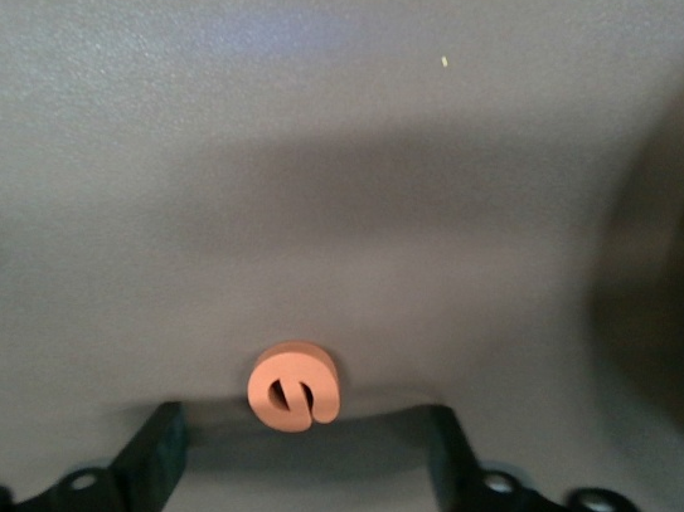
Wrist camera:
Distance of the spot at <491, 38> from the lens, in cm?
~12.1 centimetres.
What depth does the camera see the spot at <665, 322> at, in cm?
~14.0 centimetres.
Please determine how far apart the spot at <548, 262> and the spot at <300, 222> are. (in cm)
~7.0 centimetres.
What's the distance from my viewpoint to the spot at <300, 222>, in cm?
~13.3 centimetres.
Estimate the camera's range to the spot at <548, 262>. (in cm)
~13.6 centimetres.
What's the distance to the spot at <205, 318> from the camera position, in cm?
~14.1 centimetres.
Please determine how far apart the spot at <665, 322> and the spot at <659, 133> are. (in cm)
~5.4 centimetres.
Quick one: depth of the spot at <169, 476>, in cm?
~14.0 centimetres.
